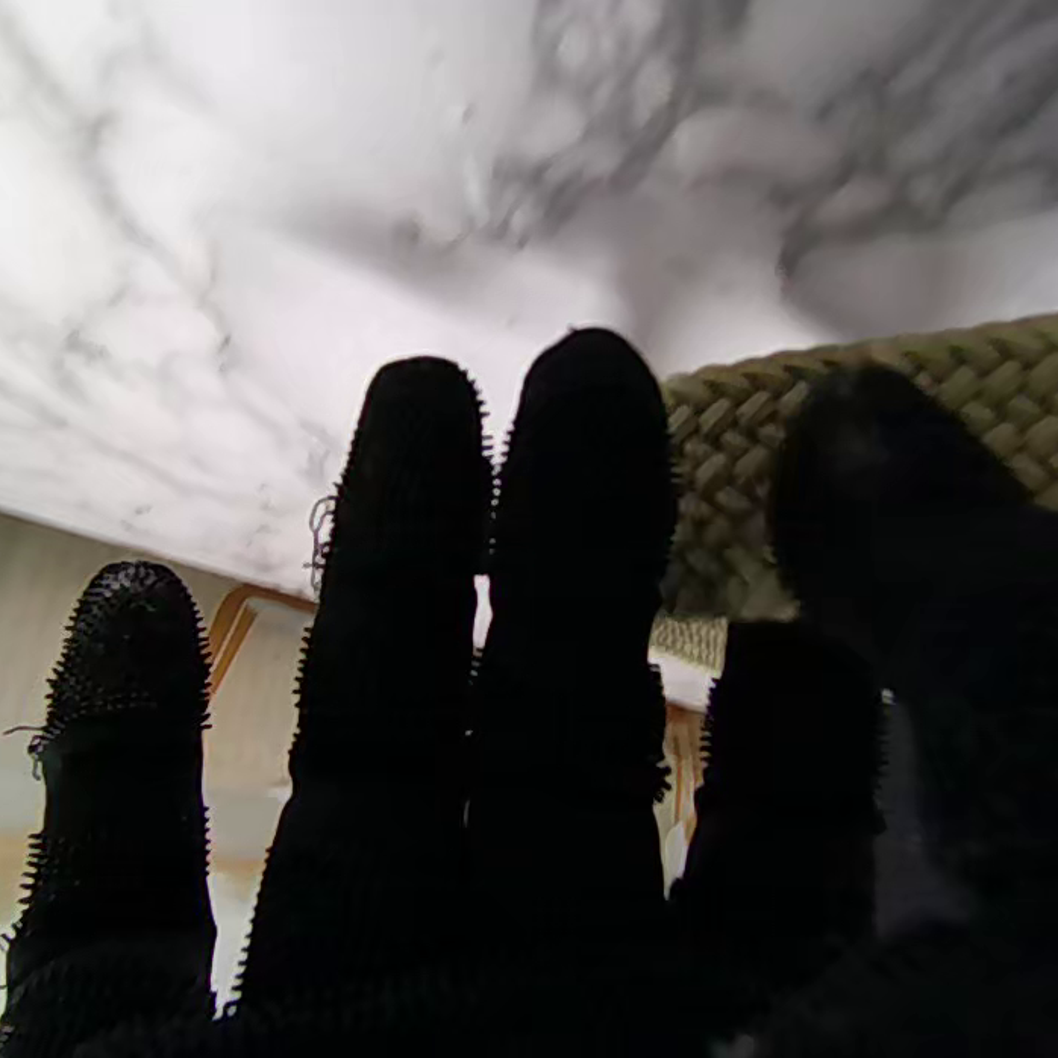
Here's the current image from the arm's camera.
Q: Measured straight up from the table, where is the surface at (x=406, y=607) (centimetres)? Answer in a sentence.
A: It's 6.7 cm up.
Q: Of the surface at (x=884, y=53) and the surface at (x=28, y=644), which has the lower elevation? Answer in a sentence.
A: The surface at (x=884, y=53) is lower.
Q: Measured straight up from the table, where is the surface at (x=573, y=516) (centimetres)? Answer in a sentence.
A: It's 5.5 cm up.
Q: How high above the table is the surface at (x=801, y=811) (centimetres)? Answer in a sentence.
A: Its height is 7.9 cm.
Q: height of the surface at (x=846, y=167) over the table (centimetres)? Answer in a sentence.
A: It's 0.0 cm up.
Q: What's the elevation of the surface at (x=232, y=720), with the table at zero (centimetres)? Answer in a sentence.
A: Its height is 8.6 cm.
